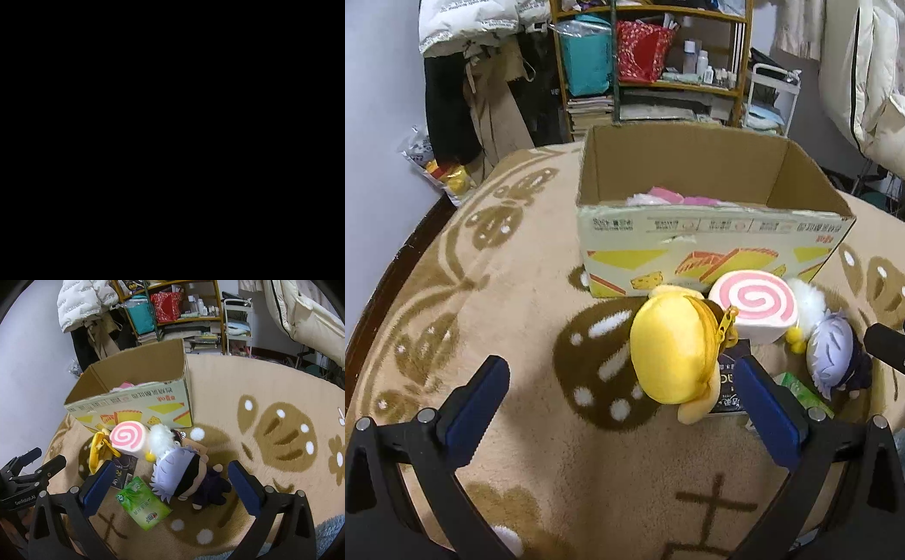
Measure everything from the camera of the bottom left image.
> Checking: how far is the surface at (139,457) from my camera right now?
219 mm
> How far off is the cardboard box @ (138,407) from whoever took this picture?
197 mm
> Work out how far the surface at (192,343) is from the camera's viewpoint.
927 mm
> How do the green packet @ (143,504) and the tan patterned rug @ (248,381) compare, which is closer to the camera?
The green packet
